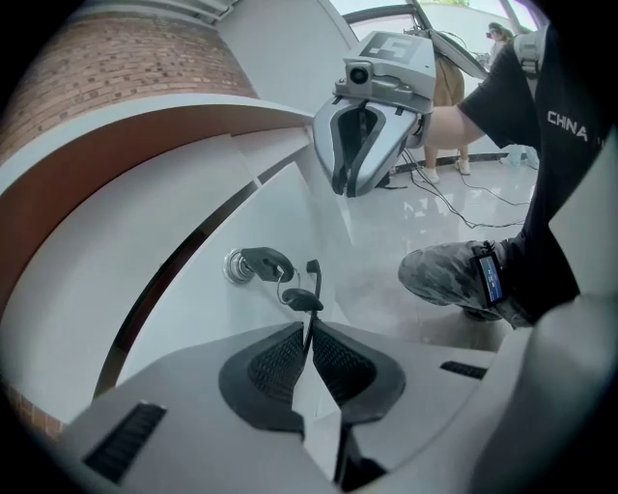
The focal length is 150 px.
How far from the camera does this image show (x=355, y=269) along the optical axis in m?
0.800

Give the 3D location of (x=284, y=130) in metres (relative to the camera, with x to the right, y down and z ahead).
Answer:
(-0.076, -0.361, 0.375)

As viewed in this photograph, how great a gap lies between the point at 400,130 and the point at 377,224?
39.68 inches

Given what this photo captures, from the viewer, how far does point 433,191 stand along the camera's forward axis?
38.84 inches

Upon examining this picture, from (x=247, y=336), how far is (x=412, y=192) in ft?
4.874

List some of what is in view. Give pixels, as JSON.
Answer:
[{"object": "keyed lock", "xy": [254, 262]}]

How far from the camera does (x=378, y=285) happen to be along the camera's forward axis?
67.3 cm

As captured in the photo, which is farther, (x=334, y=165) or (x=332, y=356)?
(x=334, y=165)

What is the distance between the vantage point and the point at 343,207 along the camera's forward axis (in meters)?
1.073

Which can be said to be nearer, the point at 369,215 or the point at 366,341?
the point at 366,341

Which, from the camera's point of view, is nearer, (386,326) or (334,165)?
(334,165)

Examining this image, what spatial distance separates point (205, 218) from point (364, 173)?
162mm

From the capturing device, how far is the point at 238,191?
0.630 ft

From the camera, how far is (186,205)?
12.1cm

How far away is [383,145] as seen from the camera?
0.090 m

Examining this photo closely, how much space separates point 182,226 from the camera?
0.115 metres

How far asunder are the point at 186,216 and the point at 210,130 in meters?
0.110

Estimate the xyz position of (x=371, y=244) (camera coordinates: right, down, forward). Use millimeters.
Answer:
(396, -20, 887)
